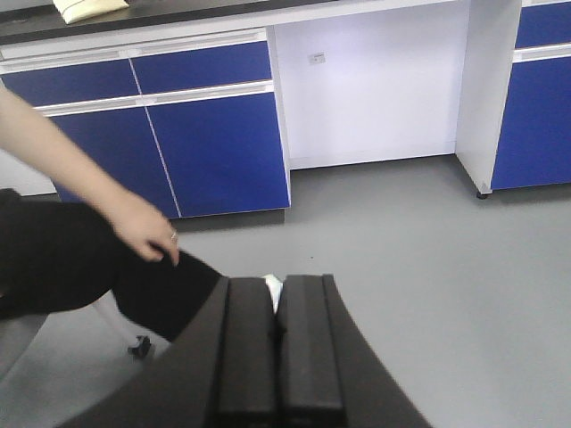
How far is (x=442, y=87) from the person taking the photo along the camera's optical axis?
1625 mm

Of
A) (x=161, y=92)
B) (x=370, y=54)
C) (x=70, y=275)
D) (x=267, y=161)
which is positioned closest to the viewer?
(x=70, y=275)

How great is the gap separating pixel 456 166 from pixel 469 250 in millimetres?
493

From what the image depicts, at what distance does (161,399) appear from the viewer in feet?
0.223

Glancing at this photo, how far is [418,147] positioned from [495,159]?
0.397 meters

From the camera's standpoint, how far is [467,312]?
116.5cm

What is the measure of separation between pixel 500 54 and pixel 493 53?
0.044 meters

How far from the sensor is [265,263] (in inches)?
56.36

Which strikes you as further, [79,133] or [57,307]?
[79,133]

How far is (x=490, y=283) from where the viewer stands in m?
1.233

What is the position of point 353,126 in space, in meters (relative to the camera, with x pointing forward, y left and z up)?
(1.720, -0.303, 0.272)

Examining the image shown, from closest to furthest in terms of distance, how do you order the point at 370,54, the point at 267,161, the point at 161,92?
the point at 161,92, the point at 267,161, the point at 370,54

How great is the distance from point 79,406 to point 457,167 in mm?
1490

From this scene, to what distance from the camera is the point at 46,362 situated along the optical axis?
122.7 cm

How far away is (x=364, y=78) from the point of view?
1.610m

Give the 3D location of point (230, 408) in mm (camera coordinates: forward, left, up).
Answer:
(74, 8, -36)

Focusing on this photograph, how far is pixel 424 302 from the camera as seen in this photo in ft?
3.971

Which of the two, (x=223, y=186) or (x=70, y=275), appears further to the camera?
(x=223, y=186)

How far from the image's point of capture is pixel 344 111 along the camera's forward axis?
168.7 centimetres

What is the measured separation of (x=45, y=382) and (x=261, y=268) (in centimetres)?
66.2

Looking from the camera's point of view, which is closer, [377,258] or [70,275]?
[70,275]

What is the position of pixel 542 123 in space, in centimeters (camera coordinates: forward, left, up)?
(131.5, -78.5, 21.4)

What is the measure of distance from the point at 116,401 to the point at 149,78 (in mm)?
1309
